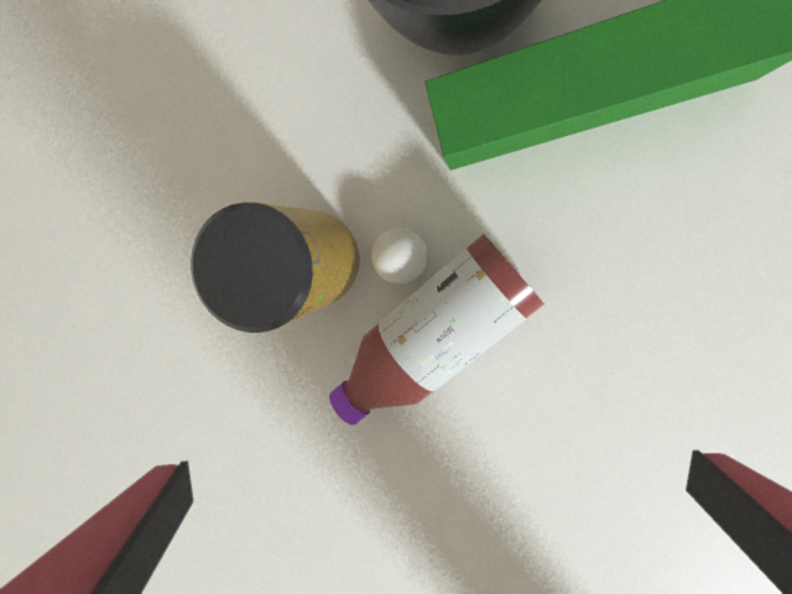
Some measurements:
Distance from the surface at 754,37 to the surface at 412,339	247 mm
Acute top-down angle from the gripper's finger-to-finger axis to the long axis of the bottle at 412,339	41°
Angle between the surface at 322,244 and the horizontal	90°
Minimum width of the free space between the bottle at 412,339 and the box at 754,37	50 mm
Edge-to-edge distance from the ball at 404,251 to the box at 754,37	50 mm
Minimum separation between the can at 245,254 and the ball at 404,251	14 mm
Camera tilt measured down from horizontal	77°
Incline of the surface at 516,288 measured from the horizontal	15°
